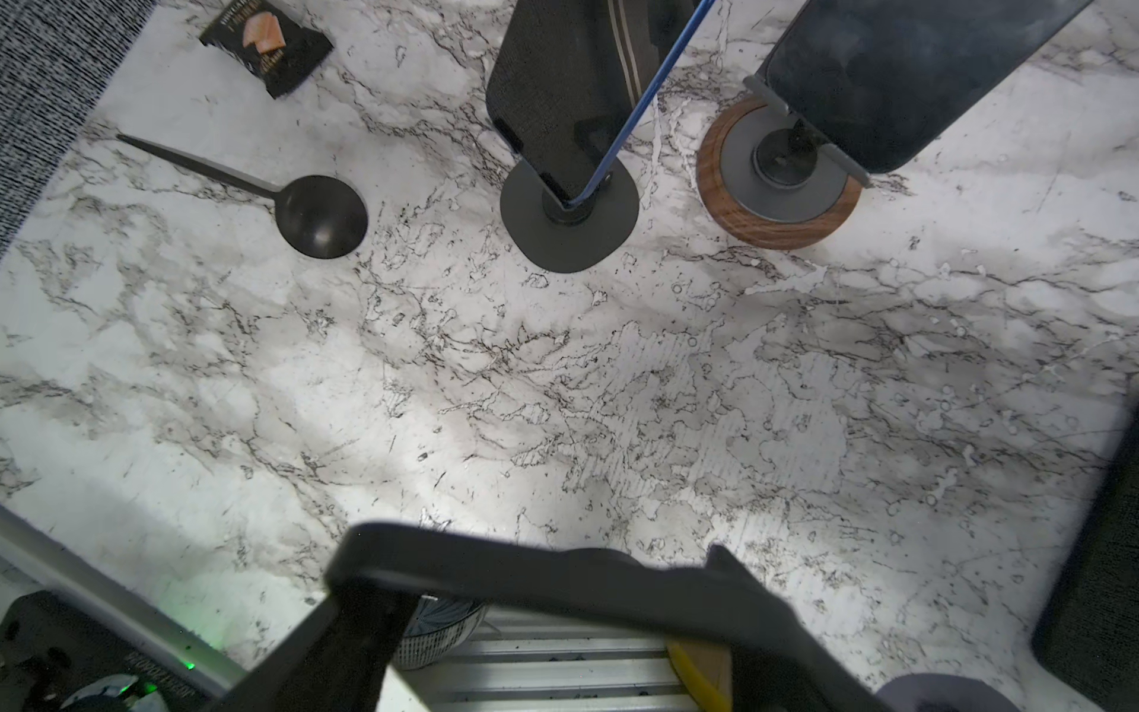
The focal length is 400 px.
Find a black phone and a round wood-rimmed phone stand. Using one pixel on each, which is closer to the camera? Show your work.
Black phone: pixel (880, 70), depth: about 15.8 cm
Round wood-rimmed phone stand: pixel (824, 201), depth: about 23.2 cm
Compare the depths: 15.8 < 23.2
Closer: black phone
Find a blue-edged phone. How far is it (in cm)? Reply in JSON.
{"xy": [587, 55], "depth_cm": 15.8}
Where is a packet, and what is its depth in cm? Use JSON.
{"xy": [279, 48], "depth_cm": 27.5}
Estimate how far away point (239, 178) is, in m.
0.280
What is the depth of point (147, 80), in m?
0.304
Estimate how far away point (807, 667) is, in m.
0.061
